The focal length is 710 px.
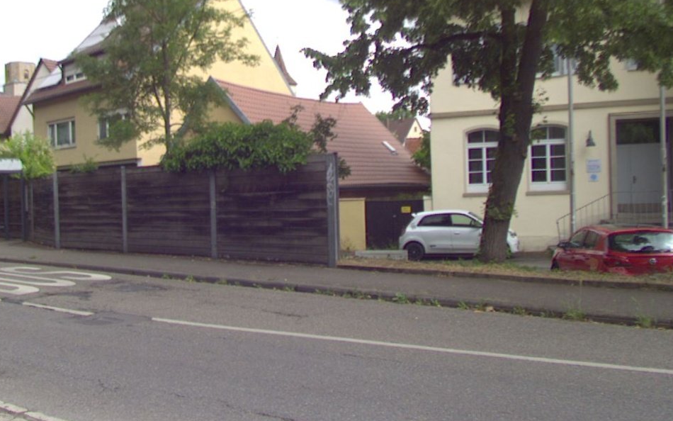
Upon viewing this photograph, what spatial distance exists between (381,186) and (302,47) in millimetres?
16562

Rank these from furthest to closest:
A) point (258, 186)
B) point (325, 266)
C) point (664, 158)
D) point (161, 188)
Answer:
1. point (664, 158)
2. point (161, 188)
3. point (258, 186)
4. point (325, 266)

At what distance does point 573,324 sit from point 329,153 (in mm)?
5819

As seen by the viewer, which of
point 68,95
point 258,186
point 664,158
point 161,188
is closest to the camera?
point 258,186

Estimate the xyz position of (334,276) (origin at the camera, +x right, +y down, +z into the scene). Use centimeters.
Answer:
(-7, 108, 1220)

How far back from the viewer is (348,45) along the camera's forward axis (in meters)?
15.7

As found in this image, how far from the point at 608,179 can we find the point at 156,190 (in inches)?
607

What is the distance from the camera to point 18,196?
74.0 ft

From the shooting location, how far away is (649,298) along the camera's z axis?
9.74 m

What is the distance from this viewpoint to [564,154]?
28.0 m

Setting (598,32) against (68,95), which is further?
(68,95)

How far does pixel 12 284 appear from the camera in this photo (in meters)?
12.5

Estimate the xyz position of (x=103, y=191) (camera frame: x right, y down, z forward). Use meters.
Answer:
(-5.85, -0.46, 17.09)

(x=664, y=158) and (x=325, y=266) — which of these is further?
(x=664, y=158)

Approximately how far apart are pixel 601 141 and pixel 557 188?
1912 mm

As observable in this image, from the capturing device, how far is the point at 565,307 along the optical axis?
29.9 feet

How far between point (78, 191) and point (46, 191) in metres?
2.05

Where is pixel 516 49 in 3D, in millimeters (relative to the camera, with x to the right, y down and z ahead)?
(3434, -3089, 14825)

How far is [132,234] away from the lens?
16486mm

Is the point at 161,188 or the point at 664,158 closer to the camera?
the point at 161,188

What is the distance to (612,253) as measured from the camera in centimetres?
1452

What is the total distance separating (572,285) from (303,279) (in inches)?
156

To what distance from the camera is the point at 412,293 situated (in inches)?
402
